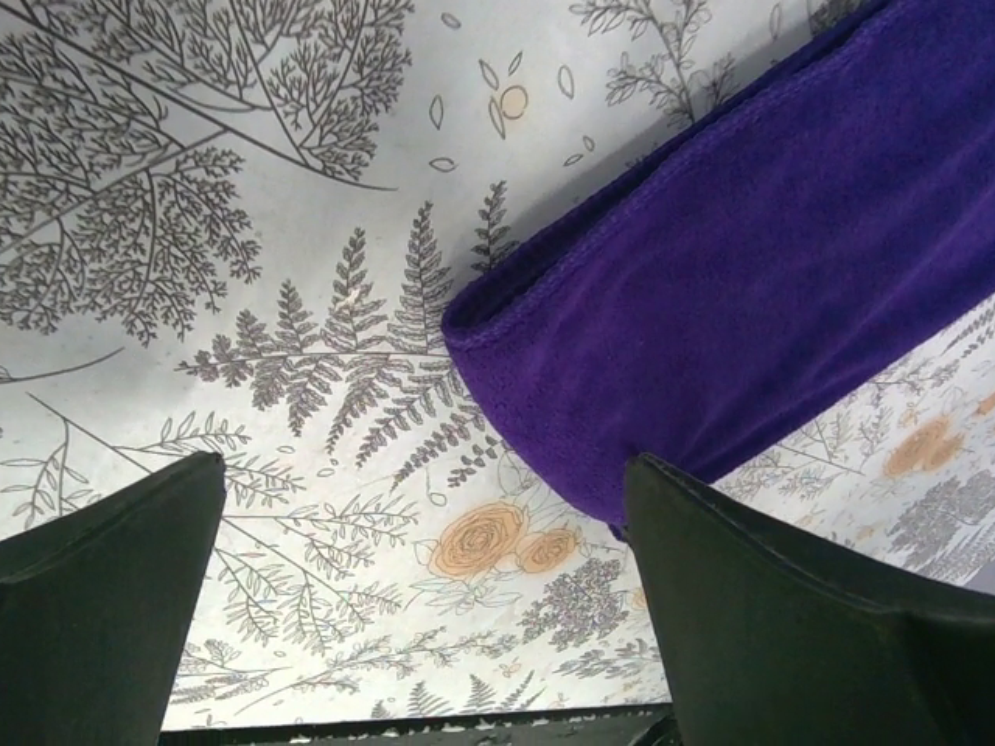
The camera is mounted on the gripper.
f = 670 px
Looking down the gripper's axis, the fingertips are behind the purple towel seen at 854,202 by 9.9 centimetres.
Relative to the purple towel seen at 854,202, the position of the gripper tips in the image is lower.
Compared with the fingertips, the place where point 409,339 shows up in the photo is higher.
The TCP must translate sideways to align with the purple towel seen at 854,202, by 13.7 centimetres to the right.
